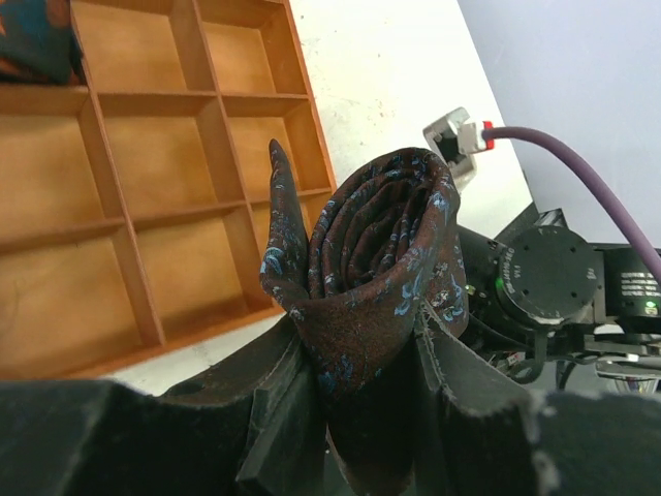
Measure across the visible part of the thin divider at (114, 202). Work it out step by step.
Physical size ≈ 16.7 cm
Opposite edges: (86, 102), (154, 345)
Size in pixels = √((154 − 86)² + (345 − 102)²) = 252 px
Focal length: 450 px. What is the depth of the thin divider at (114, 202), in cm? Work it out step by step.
Depth = focal length × physical size ÷ size in pixels = 450 × 16.7 ÷ 252 = 29.8 cm
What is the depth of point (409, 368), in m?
0.111
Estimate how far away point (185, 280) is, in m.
0.343
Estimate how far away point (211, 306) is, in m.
0.353
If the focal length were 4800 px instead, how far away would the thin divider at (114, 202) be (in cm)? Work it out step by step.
Depth = focal length × physical size ÷ size in pixels = 4800 × 16.7 ÷ 252 = 318.1 cm
